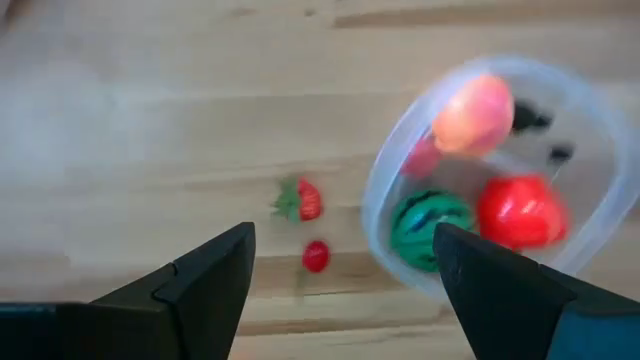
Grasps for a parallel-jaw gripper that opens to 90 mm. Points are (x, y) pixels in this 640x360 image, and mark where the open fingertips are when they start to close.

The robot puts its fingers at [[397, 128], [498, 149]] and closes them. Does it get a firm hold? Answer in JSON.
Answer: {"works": true}

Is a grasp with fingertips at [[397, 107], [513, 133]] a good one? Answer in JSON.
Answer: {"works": true}

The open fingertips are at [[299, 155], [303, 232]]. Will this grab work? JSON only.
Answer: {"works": true}

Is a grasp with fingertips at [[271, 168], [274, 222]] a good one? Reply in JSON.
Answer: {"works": false, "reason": "slips"}

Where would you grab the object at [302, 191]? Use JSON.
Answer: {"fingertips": [[271, 174], [330, 222]]}

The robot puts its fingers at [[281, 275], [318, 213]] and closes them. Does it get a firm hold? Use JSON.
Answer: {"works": false, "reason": "slips"}

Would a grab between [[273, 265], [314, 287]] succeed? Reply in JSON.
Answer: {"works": false, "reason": "misses"}

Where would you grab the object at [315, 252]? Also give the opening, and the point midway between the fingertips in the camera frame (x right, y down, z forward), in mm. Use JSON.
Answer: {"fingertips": [[298, 238], [334, 263]], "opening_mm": 40, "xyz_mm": [-5, 58, 275]}

